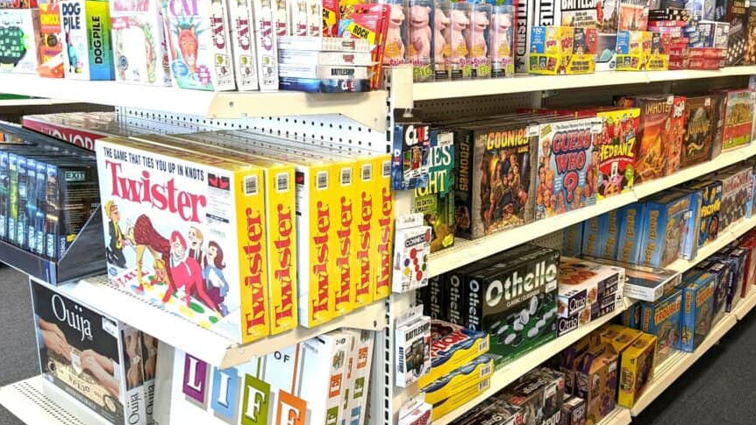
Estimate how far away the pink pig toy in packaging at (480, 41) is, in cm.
168.3
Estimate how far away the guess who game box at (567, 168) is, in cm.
207.4
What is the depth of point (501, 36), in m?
1.75
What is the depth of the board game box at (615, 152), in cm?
233.4
